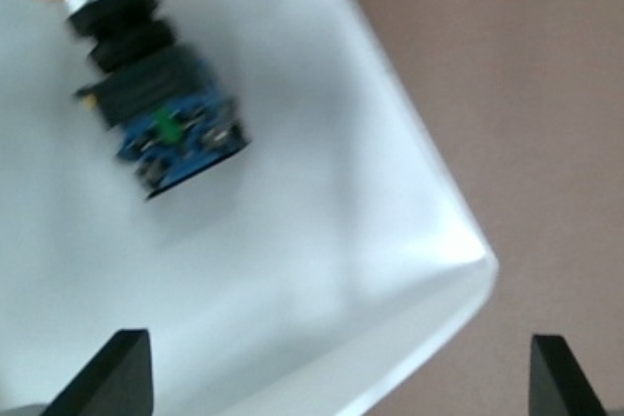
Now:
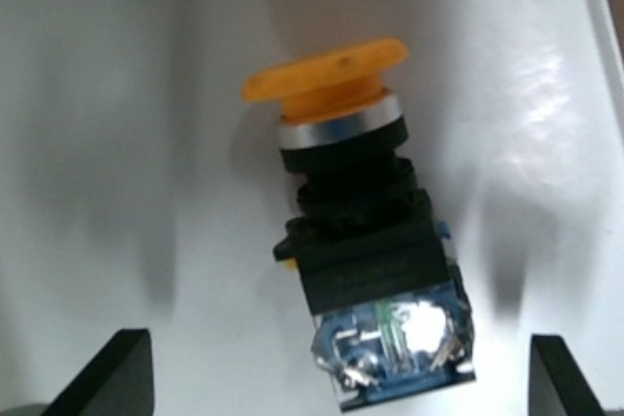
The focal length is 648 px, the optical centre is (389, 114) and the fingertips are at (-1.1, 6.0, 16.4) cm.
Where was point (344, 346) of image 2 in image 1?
[140, 147]
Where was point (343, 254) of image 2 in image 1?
[122, 79]
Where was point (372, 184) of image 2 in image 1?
[134, 26]
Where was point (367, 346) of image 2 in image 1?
[157, 146]
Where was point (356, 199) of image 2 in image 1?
[124, 38]
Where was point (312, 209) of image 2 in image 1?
[93, 52]
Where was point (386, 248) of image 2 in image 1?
[151, 67]
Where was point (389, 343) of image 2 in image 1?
[173, 141]
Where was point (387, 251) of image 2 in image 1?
[153, 69]
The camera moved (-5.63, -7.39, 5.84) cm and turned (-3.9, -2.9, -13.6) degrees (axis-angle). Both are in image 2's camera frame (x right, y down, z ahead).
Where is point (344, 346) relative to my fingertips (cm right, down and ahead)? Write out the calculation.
Same point in image 1: (140, 147)
Lens distortion: small
With the camera's turn undone = (140, 147) rotated by (3.9, 2.9, 13.6) degrees = (181, 48)
Disparity in y = 48 - 346 = -298 px
Pixels from centre = 48 - 114 = -66 px
Depth = (focal length * move down - pixels from centre * move ahead) / disparity = (648 * (-7.39) - (-66) * 5.84) / (-298) = (-4788.72 - (-385.44)) / (-298) = -4403.28 / (-298) = 14.8 cm
Right of the camera = (x - centre x) * depth / focal length = (344 - 389) * 14.8 / 648 = -1.0 cm
Down from the camera = (y - centre y) * depth / focal length = (346 - 114) * 14.8 / 648 = 5.3 cm
From the fingertips = (right, down, depth) - fingertips = (-1.0, 5.3, 14.8) - (-1.1, 6.0, 16.4) = (0.1, -0.7, -1.6) cm
Between the fingers? yes
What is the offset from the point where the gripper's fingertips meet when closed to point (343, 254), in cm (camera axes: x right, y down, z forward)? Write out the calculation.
Same point in image 1: (122, 79)
Lens distortion: small
With the camera's turn undone = (122, 79) rotated by (3.9, 2.9, 13.6) degrees = (178, -22)
Disparity in y = -22 - 254 = -276 px
Pixels from centre = -22 - 114 = -136 px
Depth = (focal length * move down - pixels from centre * move ahead) / disparity = (648 * (-7.39) - (-136) * 5.84) / (-276) = (-4788.72 - (-794.24)) / (-276) = -3994.48 / (-276) = 14.5 cm
Right of the camera = (x - centre x) * depth / focal length = (343 - 389) * 14.5 / 648 = -1.0 cm
Down from the camera = (y - centre y) * depth / focal length = (254 - 114) * 14.5 / 648 = 3.1 cm
From the fingertips = (right, down, depth) - fingertips = (-1.0, 3.1, 14.5) - (-1.1, 6.0, 16.4) = (0.1, -2.9, -1.9) cm
Between the fingers? no
